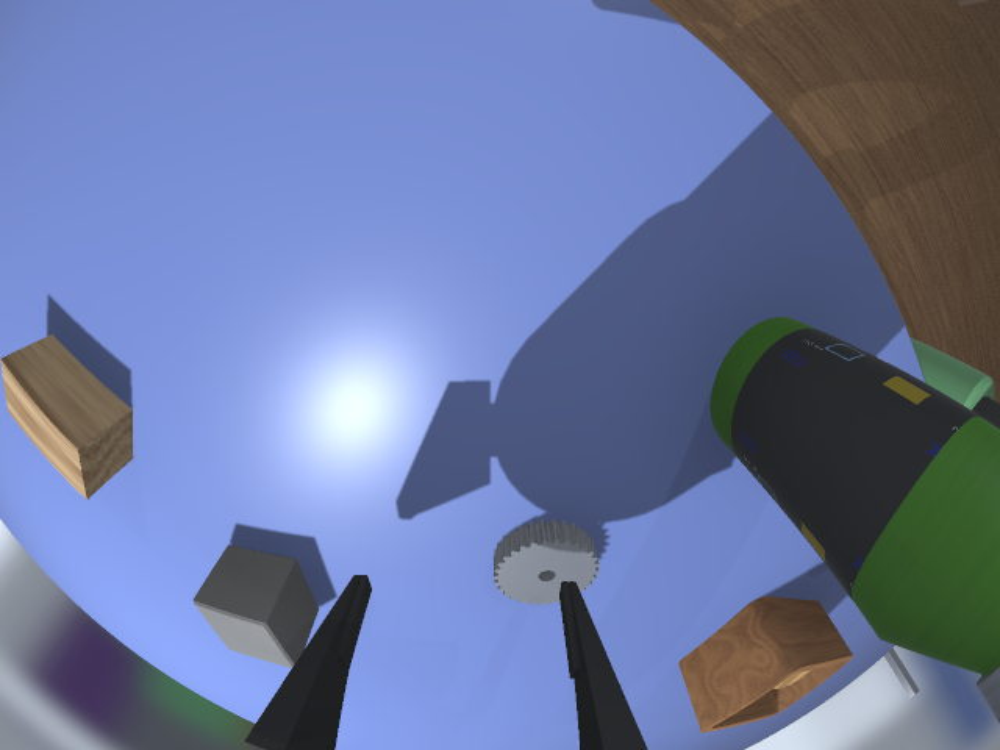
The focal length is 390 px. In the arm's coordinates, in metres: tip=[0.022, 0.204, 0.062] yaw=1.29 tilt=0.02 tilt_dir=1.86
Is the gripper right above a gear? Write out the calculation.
Gear: at (541, 555)
Going straight down, the gripper lands at: (467, 534)
Error right in the picture ≈ 0.027 m
Error up in the picture ≈ -0.001 m
Picture right, in the arm's axes = (cos(yaw), sin(yaw)) = (cos(1.29), sin(1.29)) = (0.277, 0.961)
Picture up, in the arm's axes = (-sin(yaw), cos(yaw)) = (-0.961, 0.277)
Move = error right · picture right + error up · picture up = 0.027 · (0.277, 0.961) + (-0.001) · (-0.961, 0.277) = (0.008, 0.026) m
Target = tip + move = (0.022, 0.204) + (0.008, 0.026) = (0.030, 0.230) m
Length of the move = √(0.008² + 0.026²) = 0.027 m
Lined up (within 0.02 m)? 0.027 ≥ 0.02, so no
